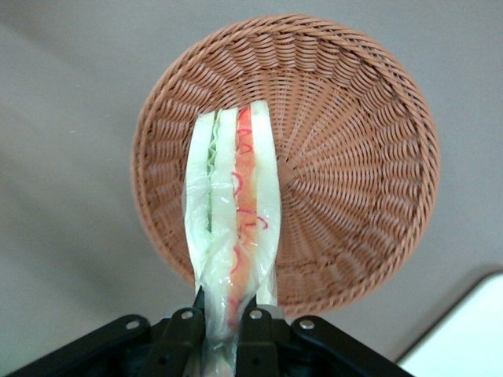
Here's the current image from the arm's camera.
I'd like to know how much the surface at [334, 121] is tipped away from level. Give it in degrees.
Approx. 4°.
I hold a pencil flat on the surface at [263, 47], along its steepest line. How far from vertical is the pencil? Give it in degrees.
Approx. 31°.
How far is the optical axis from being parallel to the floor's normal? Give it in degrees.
Approx. 14°.
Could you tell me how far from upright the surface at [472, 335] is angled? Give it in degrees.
Approx. 89°.
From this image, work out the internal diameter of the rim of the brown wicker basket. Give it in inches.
Approx. 10.6 inches.
